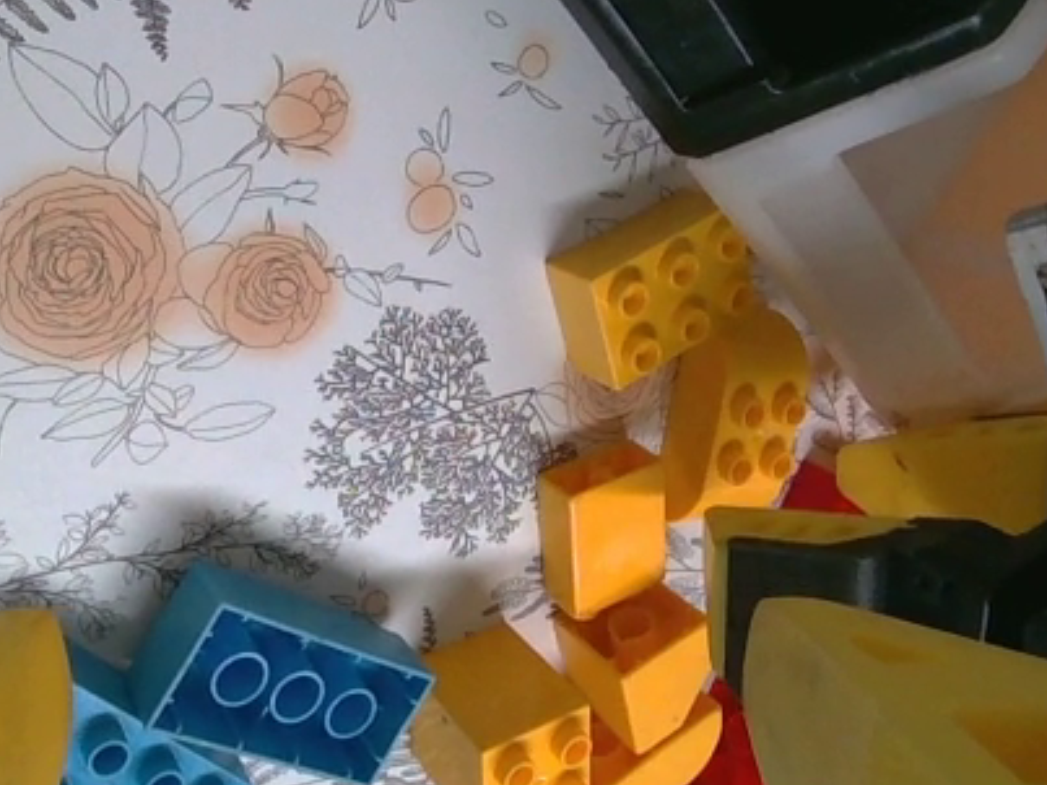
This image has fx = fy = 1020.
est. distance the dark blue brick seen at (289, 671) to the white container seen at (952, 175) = 25 centimetres.
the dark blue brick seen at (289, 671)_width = 4 centimetres.
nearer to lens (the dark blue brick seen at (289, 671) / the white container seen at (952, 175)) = The dark blue brick.
